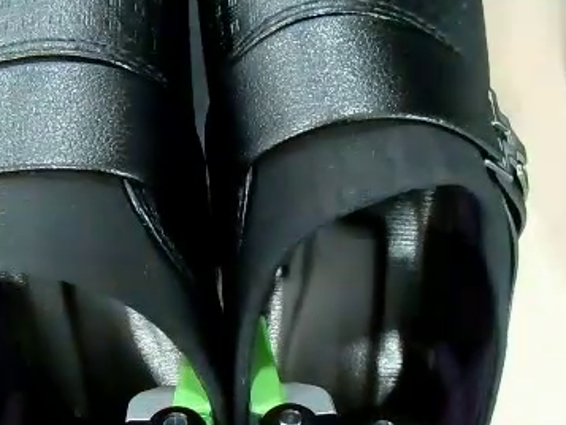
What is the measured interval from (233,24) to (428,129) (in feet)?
0.168

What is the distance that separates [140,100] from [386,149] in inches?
2.02

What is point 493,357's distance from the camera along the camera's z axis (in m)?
0.131

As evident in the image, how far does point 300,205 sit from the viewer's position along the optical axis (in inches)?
4.37

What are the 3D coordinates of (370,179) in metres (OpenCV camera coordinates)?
(0.017, -0.006, 0.109)

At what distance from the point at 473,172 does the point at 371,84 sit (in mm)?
28

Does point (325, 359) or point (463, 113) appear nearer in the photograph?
point (463, 113)

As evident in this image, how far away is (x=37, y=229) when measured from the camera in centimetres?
9.7

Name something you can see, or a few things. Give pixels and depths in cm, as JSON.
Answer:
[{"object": "held shoes", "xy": [328, 76], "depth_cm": 11.5}, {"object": "raised shoes", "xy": [59, 15], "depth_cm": 11.0}]

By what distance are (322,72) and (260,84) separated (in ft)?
0.046

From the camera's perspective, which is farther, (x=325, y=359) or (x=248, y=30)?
(x=325, y=359)

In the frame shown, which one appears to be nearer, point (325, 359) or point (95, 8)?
point (95, 8)

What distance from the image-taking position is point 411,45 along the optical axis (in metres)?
0.120

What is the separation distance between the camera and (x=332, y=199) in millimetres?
109

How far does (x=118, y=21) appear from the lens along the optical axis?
0.383ft

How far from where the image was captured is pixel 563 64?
0.384 m

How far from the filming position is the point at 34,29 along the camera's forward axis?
108 mm

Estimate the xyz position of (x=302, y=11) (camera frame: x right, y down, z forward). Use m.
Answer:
(0.005, -0.044, 0.120)
